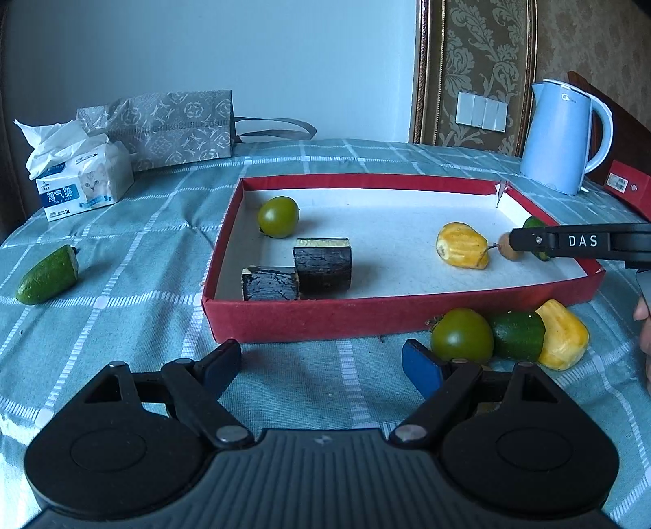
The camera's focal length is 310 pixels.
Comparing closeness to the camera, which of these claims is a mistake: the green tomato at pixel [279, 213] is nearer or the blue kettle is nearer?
the blue kettle is nearer

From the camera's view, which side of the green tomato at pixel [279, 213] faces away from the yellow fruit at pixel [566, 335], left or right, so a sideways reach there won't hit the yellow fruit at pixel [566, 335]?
left

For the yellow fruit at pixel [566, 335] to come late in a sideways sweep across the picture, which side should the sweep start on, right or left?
left

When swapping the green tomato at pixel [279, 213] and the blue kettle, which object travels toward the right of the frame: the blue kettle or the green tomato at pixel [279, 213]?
the green tomato

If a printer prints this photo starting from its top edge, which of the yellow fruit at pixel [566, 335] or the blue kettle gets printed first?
the blue kettle

